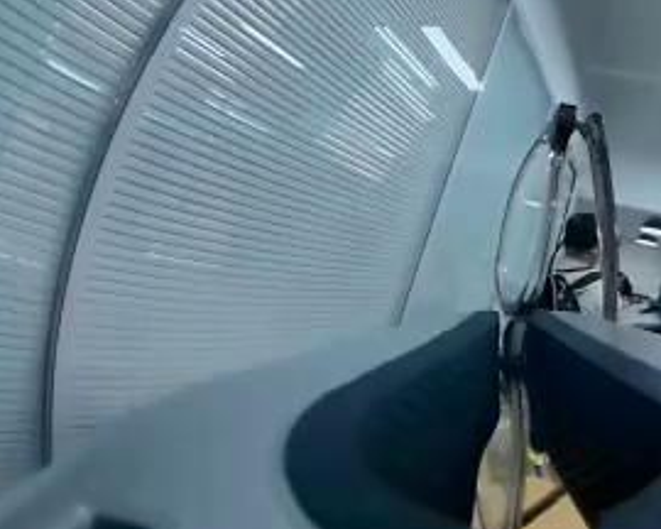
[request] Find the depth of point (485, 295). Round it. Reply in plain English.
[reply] From where the picture was taken, point (485, 295) is about 85 in away.
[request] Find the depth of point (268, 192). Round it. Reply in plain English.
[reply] From where the picture was taken, point (268, 192) is about 35 in away.
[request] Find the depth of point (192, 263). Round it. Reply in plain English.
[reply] From where the picture was taken, point (192, 263) is about 33 in away.
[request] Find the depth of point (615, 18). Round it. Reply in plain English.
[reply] From where the picture was taken, point (615, 18) is about 74 in away.
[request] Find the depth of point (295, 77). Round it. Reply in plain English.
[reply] From where the picture was taken, point (295, 77) is about 32 in away.
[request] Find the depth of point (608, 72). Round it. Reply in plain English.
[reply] From where the picture was taken, point (608, 72) is about 97 in away.
